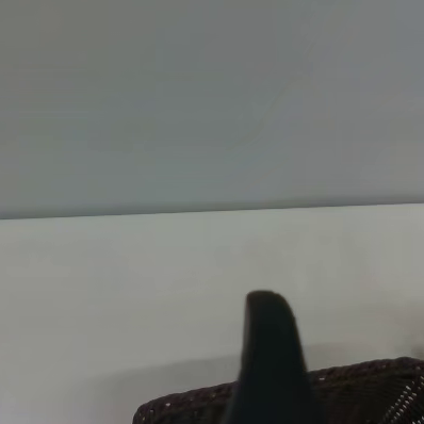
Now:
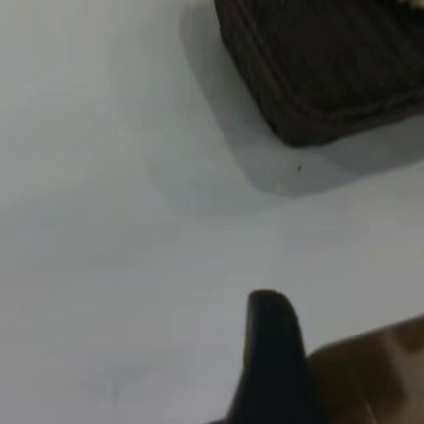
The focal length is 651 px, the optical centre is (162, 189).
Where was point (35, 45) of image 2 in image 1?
out of view
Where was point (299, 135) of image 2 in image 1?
out of view
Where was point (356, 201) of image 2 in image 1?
out of view
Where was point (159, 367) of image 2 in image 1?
out of view
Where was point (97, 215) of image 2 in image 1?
out of view
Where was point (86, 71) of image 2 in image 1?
out of view
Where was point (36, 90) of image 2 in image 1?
out of view
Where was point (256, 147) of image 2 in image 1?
out of view
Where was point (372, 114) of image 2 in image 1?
out of view
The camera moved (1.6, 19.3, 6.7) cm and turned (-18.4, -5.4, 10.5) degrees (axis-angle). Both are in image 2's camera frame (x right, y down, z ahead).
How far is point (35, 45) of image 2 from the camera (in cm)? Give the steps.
Match in image 1: out of view, so can't triangulate
Estimated depth ≈ 55.8 cm
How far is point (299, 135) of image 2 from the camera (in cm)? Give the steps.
Match in image 1: out of view, so can't triangulate
Estimated depth ≈ 48.2 cm
